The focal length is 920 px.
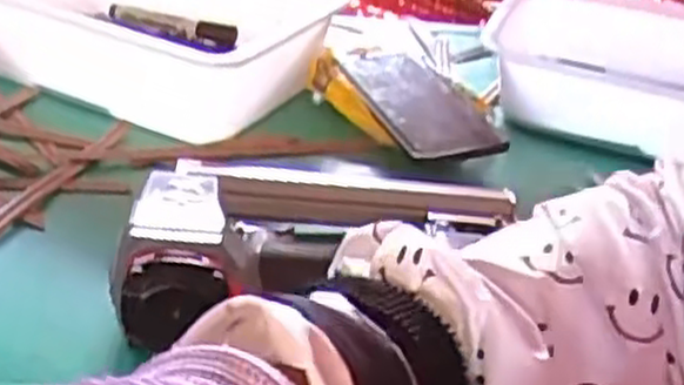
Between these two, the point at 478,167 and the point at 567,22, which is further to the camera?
the point at 567,22

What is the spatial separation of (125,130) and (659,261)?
18.09 inches

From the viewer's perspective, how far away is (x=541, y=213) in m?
0.309

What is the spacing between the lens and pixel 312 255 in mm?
485

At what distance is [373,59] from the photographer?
0.761 meters

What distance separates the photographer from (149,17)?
0.832 metres

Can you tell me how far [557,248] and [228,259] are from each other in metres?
0.211

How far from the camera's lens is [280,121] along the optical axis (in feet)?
2.271

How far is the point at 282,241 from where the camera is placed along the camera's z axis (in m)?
0.495

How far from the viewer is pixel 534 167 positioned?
26.97 inches

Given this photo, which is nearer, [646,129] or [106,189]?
[106,189]

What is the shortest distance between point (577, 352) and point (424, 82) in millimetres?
486

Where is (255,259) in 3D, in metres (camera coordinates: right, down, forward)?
(-0.044, 0.035, 0.467)

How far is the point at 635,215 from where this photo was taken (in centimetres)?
29.6

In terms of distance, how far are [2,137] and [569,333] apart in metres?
0.497

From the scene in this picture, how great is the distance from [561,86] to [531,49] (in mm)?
112

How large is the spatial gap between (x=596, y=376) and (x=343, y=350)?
0.093 m

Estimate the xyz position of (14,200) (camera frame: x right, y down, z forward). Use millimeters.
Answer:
(-204, 5, 564)

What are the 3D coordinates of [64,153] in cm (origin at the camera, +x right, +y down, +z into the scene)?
(-19.2, -2.7, 63.0)

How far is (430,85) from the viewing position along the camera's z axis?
0.732 metres

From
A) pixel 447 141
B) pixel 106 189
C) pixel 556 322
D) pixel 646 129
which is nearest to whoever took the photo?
pixel 556 322

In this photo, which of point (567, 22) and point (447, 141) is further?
point (567, 22)

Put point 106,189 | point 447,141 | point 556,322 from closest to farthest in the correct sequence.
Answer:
point 556,322
point 106,189
point 447,141
